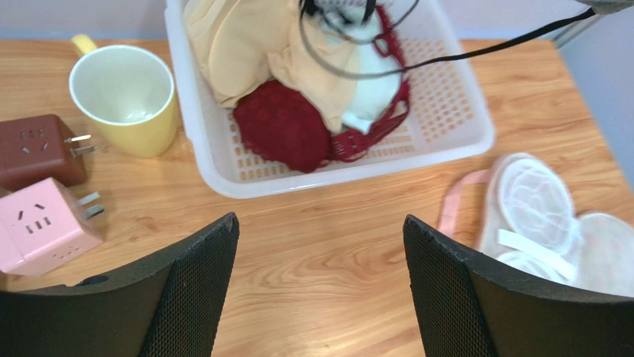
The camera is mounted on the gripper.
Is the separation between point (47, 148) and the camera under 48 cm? Yep.
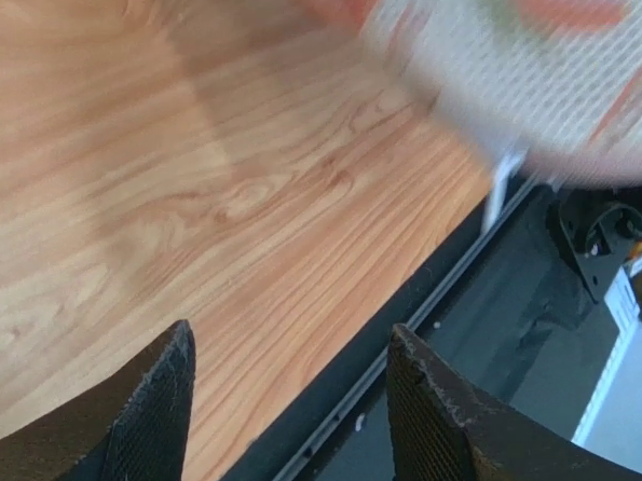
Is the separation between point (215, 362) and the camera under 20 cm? Nope.
